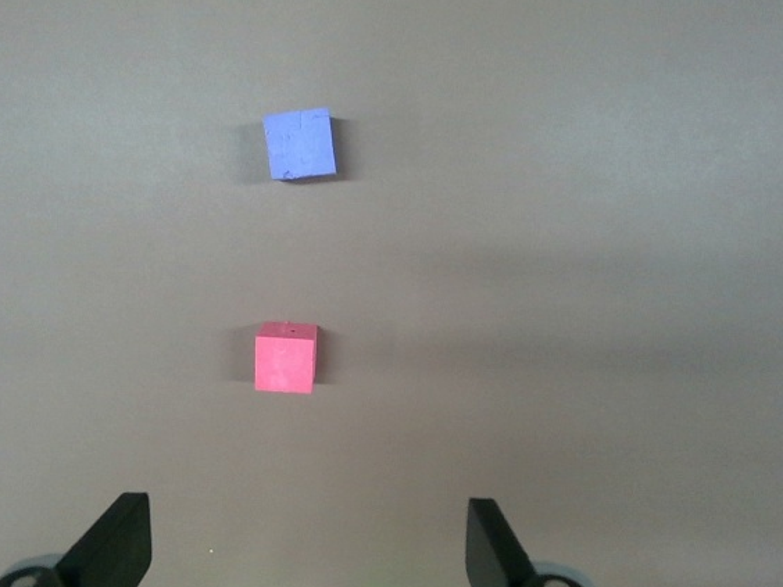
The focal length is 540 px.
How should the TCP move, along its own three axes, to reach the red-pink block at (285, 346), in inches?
1.9 inches left, then 0.3 inches up, then 15.3 inches forward
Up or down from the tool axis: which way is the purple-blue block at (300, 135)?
up
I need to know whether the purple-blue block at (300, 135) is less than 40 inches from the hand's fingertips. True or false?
true
